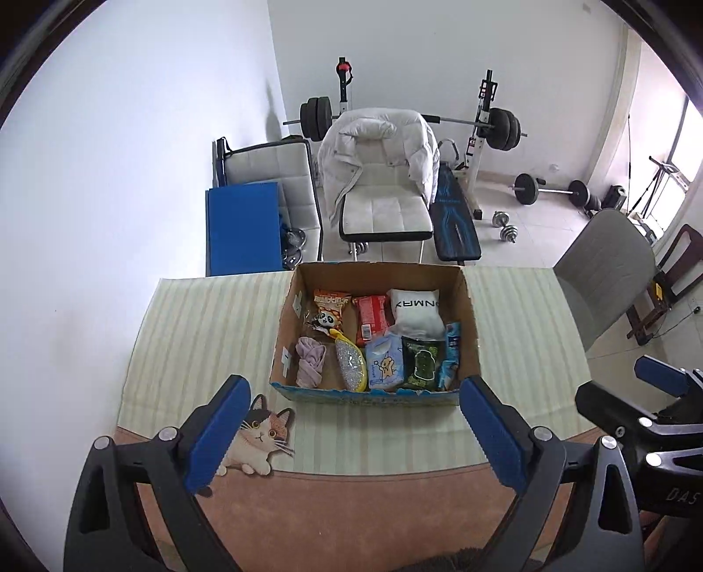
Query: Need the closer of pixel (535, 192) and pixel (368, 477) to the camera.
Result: Pixel (368, 477), I think.
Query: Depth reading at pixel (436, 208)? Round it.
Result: Close to 62 inches.
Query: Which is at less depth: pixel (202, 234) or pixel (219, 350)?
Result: Pixel (219, 350), by the look of it.
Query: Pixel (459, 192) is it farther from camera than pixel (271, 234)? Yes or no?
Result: yes
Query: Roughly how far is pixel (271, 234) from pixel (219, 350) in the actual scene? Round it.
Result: Close to 23 inches.
